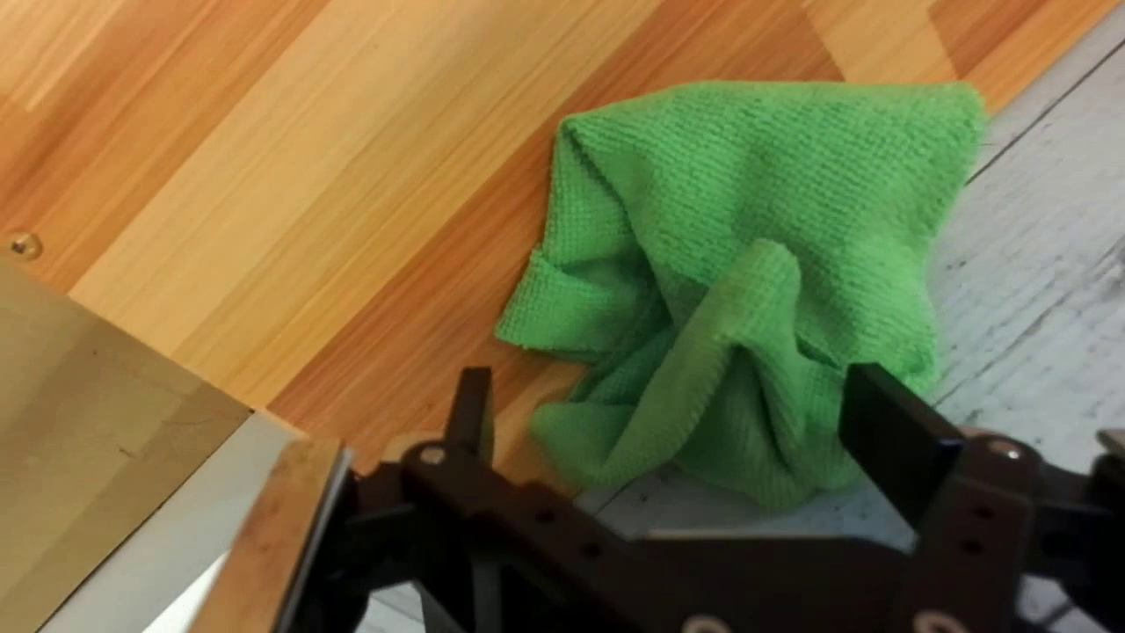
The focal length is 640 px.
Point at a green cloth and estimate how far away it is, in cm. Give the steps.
Pixel: (816, 166)
Edge pixels: (712, 484), (756, 83)
Apparent size = sqrt((756 - 712)**2 + (484 - 83)**2) = 403 px
True size ~ 10.6 cm
Distance = focal length * true size / apparent size = 640 * 10.6 / 403 = 16.8 cm
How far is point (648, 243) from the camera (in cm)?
17.1
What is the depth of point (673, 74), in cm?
18.0
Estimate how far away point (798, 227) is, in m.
0.16
